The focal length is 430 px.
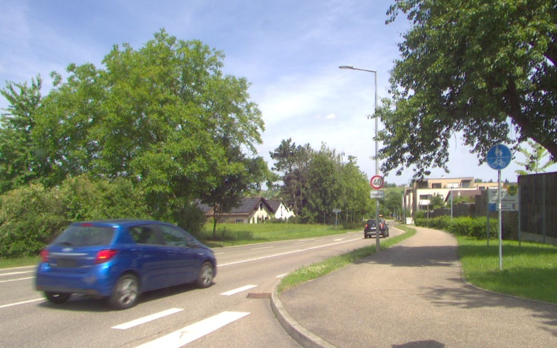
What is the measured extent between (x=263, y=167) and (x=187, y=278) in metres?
21.2

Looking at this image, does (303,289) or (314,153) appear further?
(314,153)

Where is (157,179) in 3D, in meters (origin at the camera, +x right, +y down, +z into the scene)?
(-5.98, 0.29, 21.70)

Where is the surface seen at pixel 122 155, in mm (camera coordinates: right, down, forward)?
(-8734, -954, 24807)

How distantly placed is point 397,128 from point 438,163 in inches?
93.0

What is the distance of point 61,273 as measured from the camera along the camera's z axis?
6.73 meters

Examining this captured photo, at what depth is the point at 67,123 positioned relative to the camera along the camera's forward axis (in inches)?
864

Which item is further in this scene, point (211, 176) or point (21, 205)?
point (211, 176)

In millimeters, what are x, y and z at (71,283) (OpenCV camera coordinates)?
(-3117, 1587, 6515)

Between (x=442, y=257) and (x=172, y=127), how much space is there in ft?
51.5

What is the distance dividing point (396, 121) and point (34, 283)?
920 cm

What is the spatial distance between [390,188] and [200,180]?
12.1 meters

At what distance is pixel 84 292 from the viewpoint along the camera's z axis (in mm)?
6543

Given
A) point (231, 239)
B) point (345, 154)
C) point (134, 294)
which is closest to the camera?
point (134, 294)

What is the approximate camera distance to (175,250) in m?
8.62

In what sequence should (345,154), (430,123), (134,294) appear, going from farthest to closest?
(345,154) → (430,123) → (134,294)

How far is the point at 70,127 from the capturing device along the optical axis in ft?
72.6

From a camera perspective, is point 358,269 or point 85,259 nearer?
point 85,259

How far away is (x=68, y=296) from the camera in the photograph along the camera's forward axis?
6.54 m

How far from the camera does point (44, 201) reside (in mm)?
16869

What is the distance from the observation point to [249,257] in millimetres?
17595

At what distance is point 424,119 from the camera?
1142cm

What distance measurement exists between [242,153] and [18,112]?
13.0m
